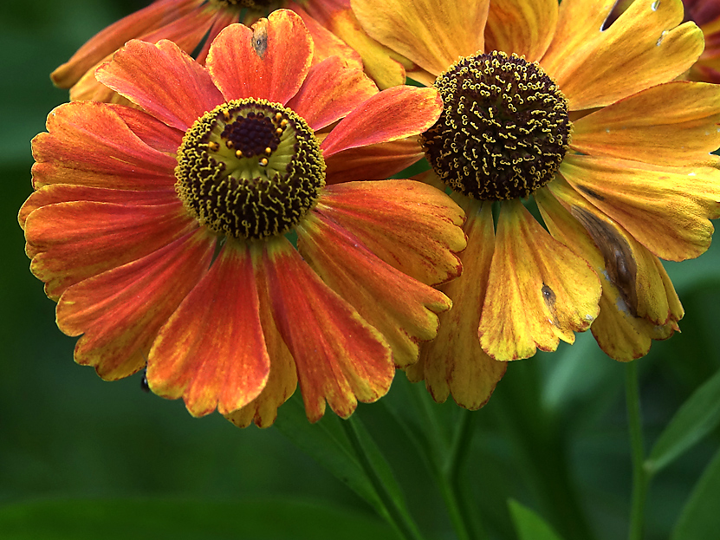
To grasp the flower center disc seen at (250, 169), the gripper must open about 1.7 cm.
The red-tinged petal seen at (461, 323) is at a depth of 17.5 cm.
Tip to tip, the red-tinged petal seen at (461, 323) measures about 2.3 cm.
